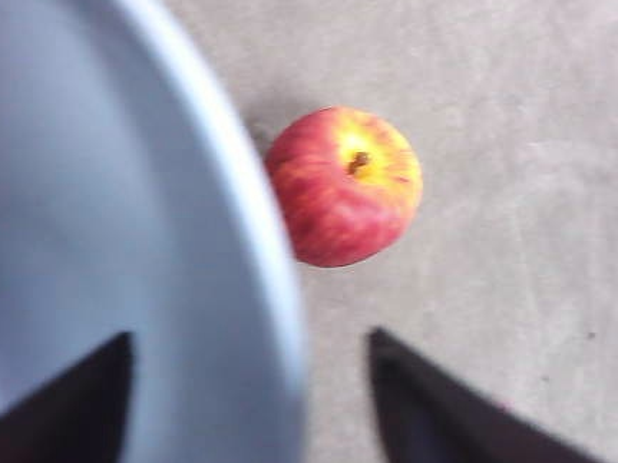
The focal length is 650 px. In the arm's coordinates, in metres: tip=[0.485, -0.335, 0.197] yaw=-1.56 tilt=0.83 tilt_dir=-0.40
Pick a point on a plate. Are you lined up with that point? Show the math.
Plate: at (40, 168)
Spot straight below the gripper: (211, 391)
Offset right in the image ≈ -0.039 m
Offset up in the image ≈ 0.061 m
Image right, in the arm's axes = (cos(yaw), sin(yaw)) = (cos(-1.56), sin(-1.56)) = (0.011, -1.000)
Image up, in the arm's axes = (-sin(yaw), cos(yaw)) = (1.000, 0.011)
Move = offset right * image right + offset up * image up = -0.039 * (0.011, -1.000) + 0.061 * (1.000, 0.011) = (0.061, 0.040) m
Goal = tip + move = (0.485, -0.335) + (0.061, 0.040) = (0.546, -0.295) m
Length of the move = sqrt(0.061^2 + 0.040^2) = 0.073 m
Lined up (within 0.02 m)? 0.073 >= 0.02, so no
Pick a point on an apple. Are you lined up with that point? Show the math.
Apple: at (343, 168)
Spot straight below the gripper: (211, 391)
Offset right in the image ≈ 0.088 m
Offset up in the image ≈ 0.109 m
Image right, in the arm's axes = (cos(yaw), sin(yaw)) = (cos(-1.56), sin(-1.56)) = (0.011, -1.000)
Image up, in the arm's axes = (-sin(yaw), cos(yaw)) = (1.000, 0.011)
Move = offset right * image right + offset up * image up = 0.088 * (0.011, -1.000) + 0.109 * (1.000, 0.011) = (0.110, -0.087) m
Goal = tip + move = (0.485, -0.335) + (0.110, -0.087) = (0.595, -0.422) m
Length of the move = sqrt(0.110^2 + (-0.087)^2) = 0.140 m
Lined up (within 0.02 m)? 0.140 >= 0.02, so no
